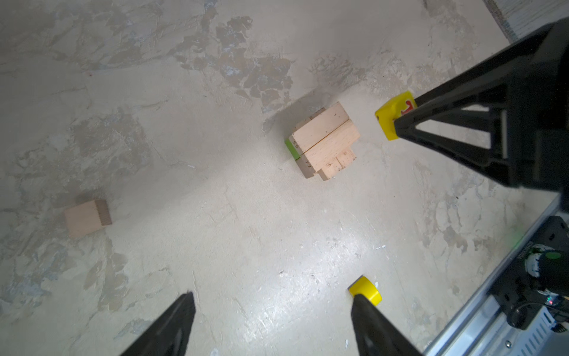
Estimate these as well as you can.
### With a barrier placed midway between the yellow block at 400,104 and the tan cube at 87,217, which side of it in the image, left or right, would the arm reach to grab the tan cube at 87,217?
left

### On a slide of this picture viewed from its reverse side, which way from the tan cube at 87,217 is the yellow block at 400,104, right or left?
left

